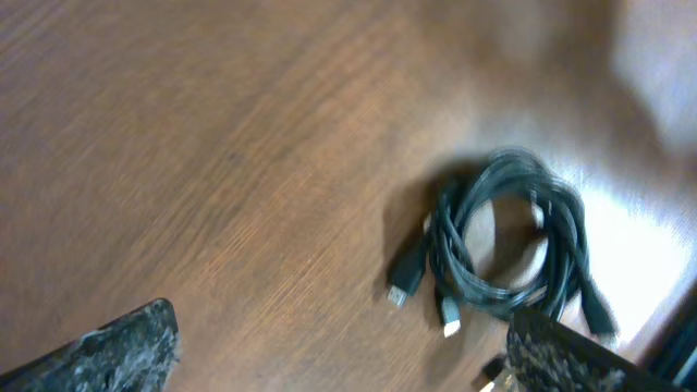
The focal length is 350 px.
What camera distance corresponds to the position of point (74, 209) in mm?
227

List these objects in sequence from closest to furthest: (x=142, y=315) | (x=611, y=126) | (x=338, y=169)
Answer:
(x=142, y=315)
(x=338, y=169)
(x=611, y=126)

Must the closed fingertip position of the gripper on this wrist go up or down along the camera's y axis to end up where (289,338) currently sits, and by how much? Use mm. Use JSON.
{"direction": "down", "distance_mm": 64}

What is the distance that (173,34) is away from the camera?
24.0 centimetres

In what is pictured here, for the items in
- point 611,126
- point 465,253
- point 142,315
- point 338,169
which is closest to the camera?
point 142,315

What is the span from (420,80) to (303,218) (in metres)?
0.135

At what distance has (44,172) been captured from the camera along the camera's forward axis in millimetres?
226

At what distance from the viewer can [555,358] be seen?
76mm

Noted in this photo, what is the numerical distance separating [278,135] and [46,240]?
0.533ft

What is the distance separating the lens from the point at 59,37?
230mm

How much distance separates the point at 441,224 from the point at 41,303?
26.1cm

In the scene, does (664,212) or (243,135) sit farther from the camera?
(664,212)

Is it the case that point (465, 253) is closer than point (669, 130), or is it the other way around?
point (465, 253)

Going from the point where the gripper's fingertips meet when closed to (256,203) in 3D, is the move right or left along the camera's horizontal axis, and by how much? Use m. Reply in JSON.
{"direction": "left", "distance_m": 0.063}

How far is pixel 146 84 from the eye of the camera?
0.776ft

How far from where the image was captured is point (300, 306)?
24.5cm

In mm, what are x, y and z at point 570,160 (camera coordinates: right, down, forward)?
(176, -29, 280)

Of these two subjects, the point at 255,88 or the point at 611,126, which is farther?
the point at 611,126

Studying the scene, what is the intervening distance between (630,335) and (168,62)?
1.337 ft

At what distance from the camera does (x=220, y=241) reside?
0.239 metres

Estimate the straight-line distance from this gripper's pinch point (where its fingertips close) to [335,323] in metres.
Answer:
0.163

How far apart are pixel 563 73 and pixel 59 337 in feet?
1.339

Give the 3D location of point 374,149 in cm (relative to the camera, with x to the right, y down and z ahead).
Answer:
(1.8, -3.4, 25.7)

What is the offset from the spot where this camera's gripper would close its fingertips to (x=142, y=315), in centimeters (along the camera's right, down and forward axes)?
(-4.6, -0.7, -1.5)

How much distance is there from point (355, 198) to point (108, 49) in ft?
0.638

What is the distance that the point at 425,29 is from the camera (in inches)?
10.48

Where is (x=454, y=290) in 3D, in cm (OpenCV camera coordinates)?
(7.2, 6.4, 24.0)
